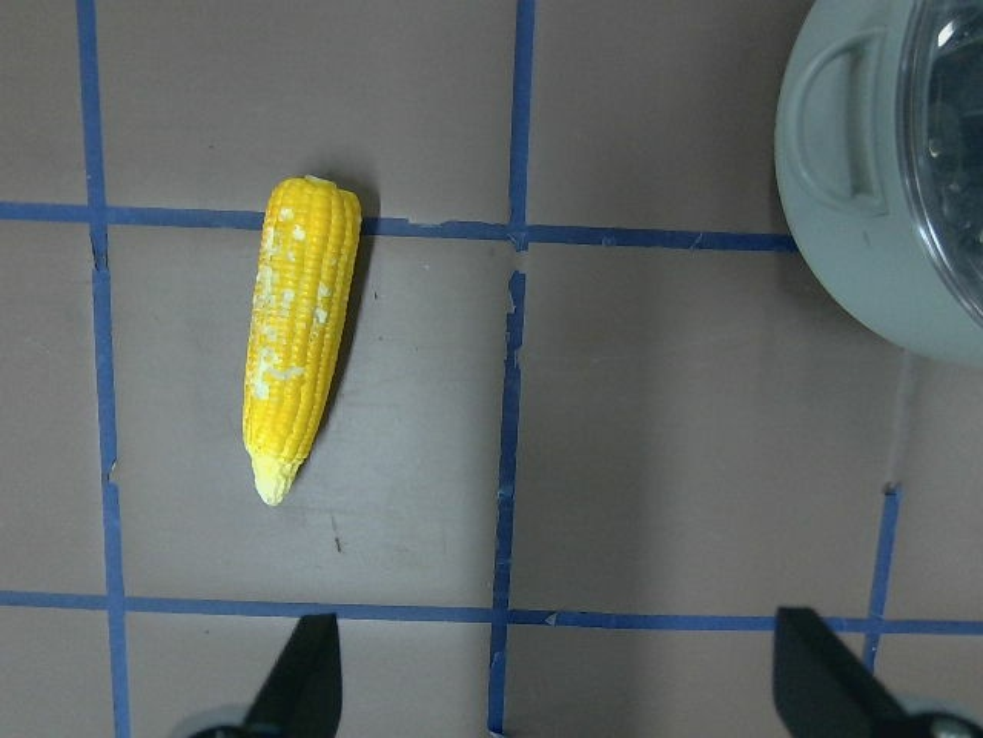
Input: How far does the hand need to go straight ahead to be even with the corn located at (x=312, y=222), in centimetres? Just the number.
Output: 21.0
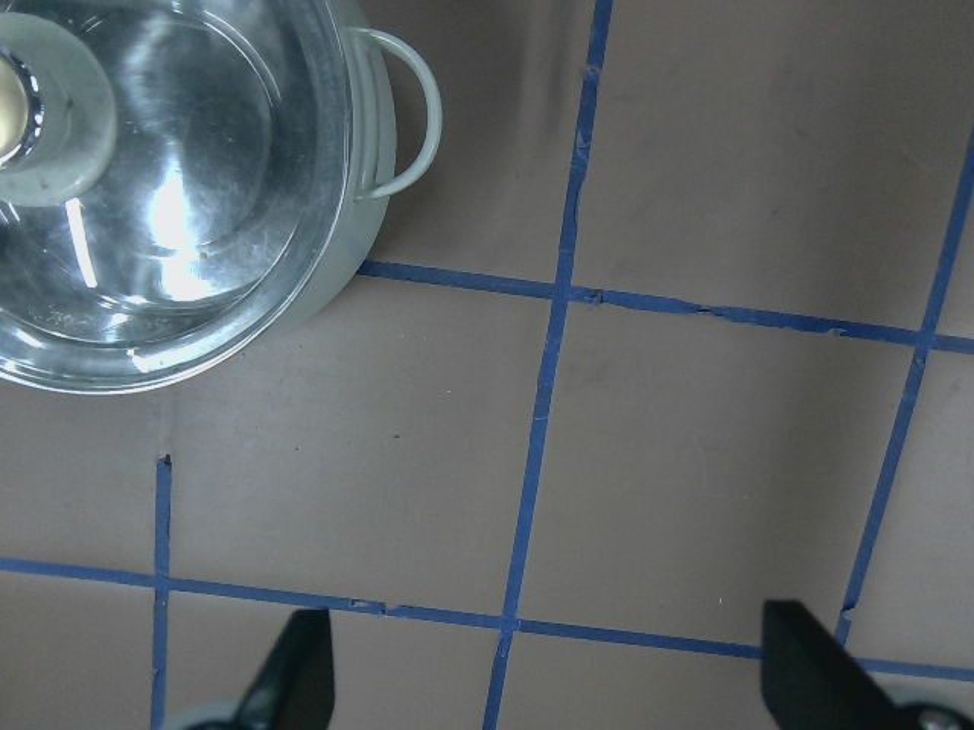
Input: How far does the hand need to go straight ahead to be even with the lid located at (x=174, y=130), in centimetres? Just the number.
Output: 21.8
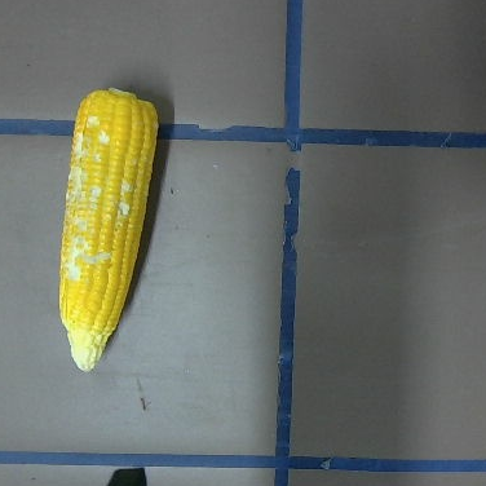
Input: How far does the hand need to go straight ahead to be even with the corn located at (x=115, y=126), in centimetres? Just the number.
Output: 20.3
